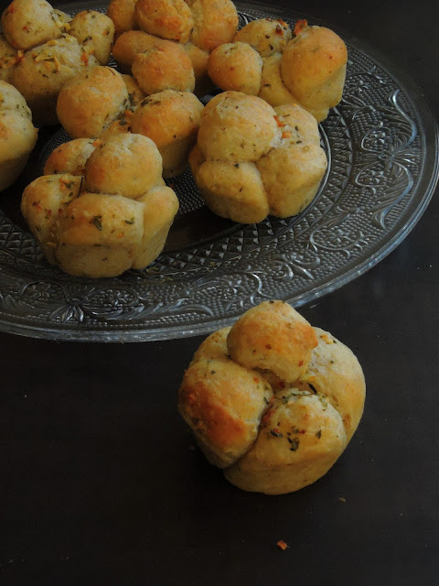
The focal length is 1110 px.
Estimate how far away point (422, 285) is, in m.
0.470
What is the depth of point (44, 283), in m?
0.468
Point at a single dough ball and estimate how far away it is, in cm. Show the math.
Position in the image: (291, 446)
Endpoints: (242, 489), (333, 407)
Apparent size = sqrt((333 - 242)^2 + (489 - 407)^2) = 122 px
Real size: about 4.2 cm
Depth = focal length * real size / apparent size = 1110 * 4.2 / 122 = 38.2 cm
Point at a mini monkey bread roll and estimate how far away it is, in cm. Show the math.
Position in the image: (284, 407)
Endpoints: (268, 301), (277, 493)
Apparent size = sqrt((277 - 268)^2 + (493 - 301)^2) = 192 px
Real size: about 6.7 cm
Depth = focal length * real size / apparent size = 1110 * 6.7 / 192 = 38.7 cm
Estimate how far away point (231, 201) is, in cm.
48.6
